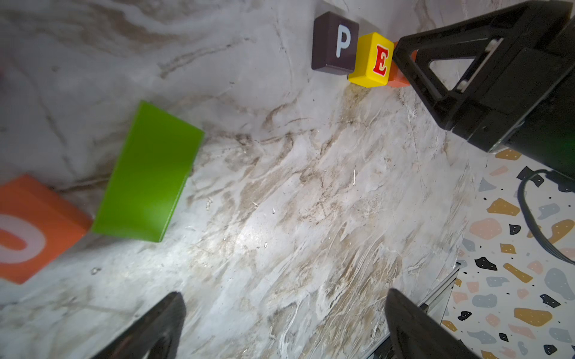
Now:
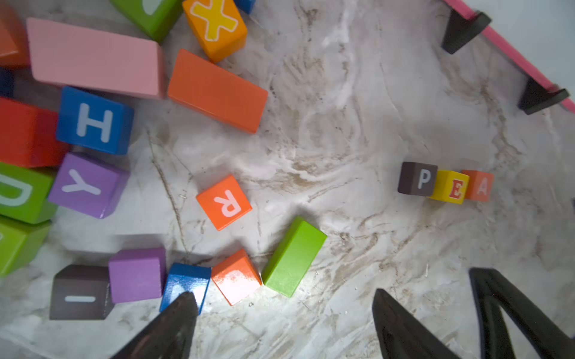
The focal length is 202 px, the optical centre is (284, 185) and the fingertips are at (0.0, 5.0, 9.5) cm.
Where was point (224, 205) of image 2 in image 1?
out of view
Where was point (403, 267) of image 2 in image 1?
[329, 177]
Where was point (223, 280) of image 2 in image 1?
out of view
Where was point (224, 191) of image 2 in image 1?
out of view
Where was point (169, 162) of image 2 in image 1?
out of view
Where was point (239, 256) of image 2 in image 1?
[20, 191]
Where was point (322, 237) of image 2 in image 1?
[193, 137]
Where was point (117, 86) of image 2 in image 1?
out of view
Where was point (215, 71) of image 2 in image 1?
out of view
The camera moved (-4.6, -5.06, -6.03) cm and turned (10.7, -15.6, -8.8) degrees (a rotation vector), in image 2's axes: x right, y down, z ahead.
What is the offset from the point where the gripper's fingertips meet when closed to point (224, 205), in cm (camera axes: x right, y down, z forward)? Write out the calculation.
In image 1: out of view, so can't triangulate
Depth ≈ 14.7 cm
Right of the camera = (x - centre x) · depth / focal length = (224 - 284) · 14.7 / 202 = -4.4 cm
Down from the camera = (y - centre y) · depth / focal length = (205 - 185) · 14.7 / 202 = 1.5 cm
Offset = (right, down, depth) - fingertips = (-4.4, 1.5, 14.7) - (0.0, 5.0, 9.5) = (-4.4, -3.5, 5.2) cm
Would closing now pinch that exact spot? no
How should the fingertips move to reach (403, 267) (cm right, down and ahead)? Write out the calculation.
In image 1: (329, 177)
Lens distortion: small, but non-square pixels can throw off triangulation
Depth ≈ 22.6 cm
Right of the camera ≈ 13.4 cm
Down from the camera ≈ 8.6 cm
Offset = (right, down, depth) - fingertips = (13.4, 8.6, 22.6) - (0.0, 5.0, 9.5) = (13.4, 3.6, 13.1) cm
Would closing now pinch that exact spot? no
